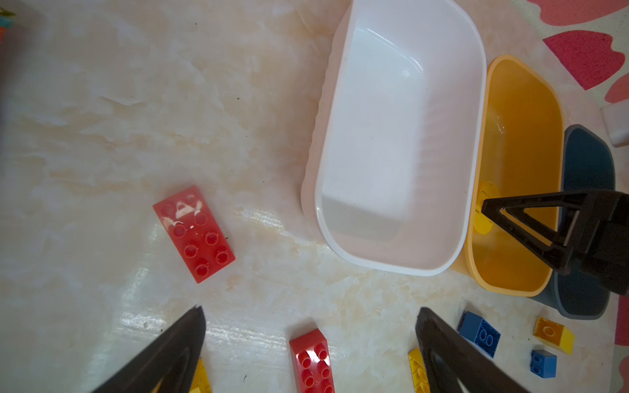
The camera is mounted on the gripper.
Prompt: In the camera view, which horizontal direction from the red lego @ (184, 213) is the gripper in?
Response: right

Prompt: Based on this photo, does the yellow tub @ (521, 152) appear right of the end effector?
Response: yes

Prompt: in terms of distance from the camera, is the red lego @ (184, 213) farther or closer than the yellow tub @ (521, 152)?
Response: closer

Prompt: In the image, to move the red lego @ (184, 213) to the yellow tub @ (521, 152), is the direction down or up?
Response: up

